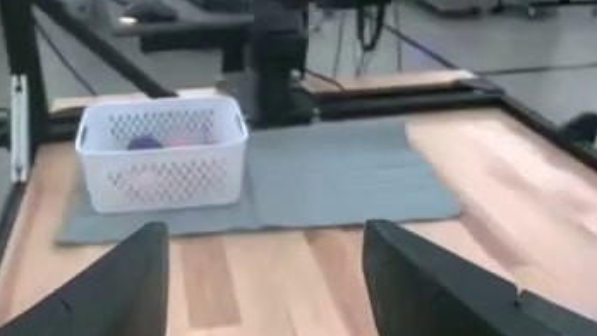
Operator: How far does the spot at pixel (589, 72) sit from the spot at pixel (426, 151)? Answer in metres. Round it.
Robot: About 3.39 metres, straight-line.
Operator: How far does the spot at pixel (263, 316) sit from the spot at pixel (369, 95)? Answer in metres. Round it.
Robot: About 0.53 metres, straight-line.
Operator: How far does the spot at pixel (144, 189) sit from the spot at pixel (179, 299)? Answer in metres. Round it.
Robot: About 0.15 metres, straight-line.
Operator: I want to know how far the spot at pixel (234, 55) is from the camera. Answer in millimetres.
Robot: 1150 millimetres, roughly.
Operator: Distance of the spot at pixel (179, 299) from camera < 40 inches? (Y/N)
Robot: Y
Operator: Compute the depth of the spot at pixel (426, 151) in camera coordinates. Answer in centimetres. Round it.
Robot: That's 80 centimetres.
